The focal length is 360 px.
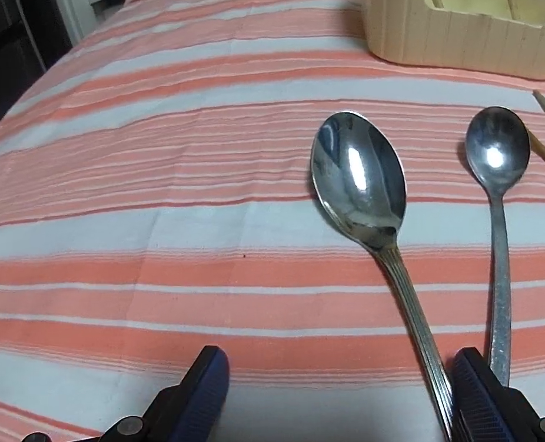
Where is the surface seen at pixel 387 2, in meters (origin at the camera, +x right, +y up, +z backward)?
(0.070, 0.151, -0.205)

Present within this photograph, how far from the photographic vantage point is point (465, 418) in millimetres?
84

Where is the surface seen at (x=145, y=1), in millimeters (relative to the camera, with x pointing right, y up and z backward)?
(-225, 364, -499)

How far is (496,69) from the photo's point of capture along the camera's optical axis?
0.711 feet

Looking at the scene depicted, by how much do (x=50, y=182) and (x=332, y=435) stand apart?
221 millimetres

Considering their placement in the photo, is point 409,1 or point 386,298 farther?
point 409,1

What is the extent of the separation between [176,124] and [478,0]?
0.213 meters

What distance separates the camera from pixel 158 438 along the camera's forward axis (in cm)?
6.9

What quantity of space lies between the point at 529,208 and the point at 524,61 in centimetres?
15.0

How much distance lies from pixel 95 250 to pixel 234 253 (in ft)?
0.241

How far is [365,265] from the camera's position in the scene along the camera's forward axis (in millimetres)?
135

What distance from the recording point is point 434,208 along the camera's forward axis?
0.147m

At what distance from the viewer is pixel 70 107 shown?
274mm

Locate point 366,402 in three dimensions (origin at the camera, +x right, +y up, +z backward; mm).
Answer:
(28, -58, -102)

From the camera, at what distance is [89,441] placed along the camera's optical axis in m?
0.070

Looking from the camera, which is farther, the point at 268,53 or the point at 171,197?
the point at 268,53

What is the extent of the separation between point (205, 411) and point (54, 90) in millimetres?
366

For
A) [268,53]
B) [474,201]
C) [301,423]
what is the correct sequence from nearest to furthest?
[301,423] < [474,201] < [268,53]

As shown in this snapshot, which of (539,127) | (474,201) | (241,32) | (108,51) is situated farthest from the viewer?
(108,51)

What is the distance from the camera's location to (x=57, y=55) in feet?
2.125

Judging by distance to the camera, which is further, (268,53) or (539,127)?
(268,53)

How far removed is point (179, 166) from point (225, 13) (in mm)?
259

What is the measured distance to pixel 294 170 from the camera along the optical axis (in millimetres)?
174
